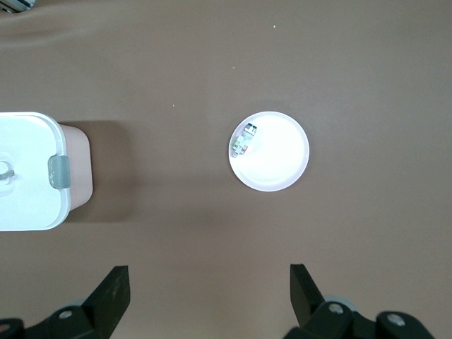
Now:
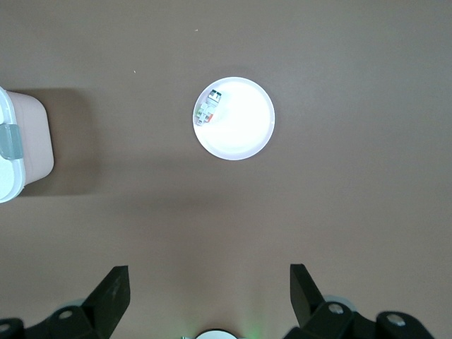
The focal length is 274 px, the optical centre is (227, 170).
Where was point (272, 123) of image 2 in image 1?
[307, 156]
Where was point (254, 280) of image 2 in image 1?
[286, 315]
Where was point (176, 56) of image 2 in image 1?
[214, 91]
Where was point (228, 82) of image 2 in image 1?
[263, 116]
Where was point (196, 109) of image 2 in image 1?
[232, 142]
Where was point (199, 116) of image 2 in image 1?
[235, 148]
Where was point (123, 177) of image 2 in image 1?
[158, 206]
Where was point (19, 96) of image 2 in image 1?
[67, 128]
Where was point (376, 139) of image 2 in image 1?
[412, 172]
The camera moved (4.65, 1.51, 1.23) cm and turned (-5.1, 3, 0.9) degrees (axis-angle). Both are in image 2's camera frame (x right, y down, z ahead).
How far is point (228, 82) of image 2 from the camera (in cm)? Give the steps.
Same point in image 1: (263, 116)
Lens distortion: small
Corrected for the turn = (263, 116) rotated by (5.1, -3, -0.9) degrees = (248, 90)
Parallax in x = 248 - 228 = 20 px
Pixels from centre = 248 - 227 = 21 px
Depth = (focal length * move right - pixels from centre * move ahead) / parallax = (274 * 4.65 - 21 * 1.23) / 20 = (1274.1 - 25.83) / 20 = 1248.27 / 20 = 62.4 cm
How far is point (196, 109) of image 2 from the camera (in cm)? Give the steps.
Same point in image 1: (232, 142)
Lens distortion: small
Corrected for the turn = (232, 142) rotated by (5.1, -3, -0.9) degrees = (217, 117)
Parallax in x = 217 - 196 = 21 px
Pixels from centre = 217 - 227 = -10 px
Depth = (focal length * move right - pixels from centre * move ahead) / parallax = (274 * 4.65 - (-10) * 1.23) / 21 = (1274.1 - (-12.3)) / 21 = 1286.4 / 21 = 61.3 cm
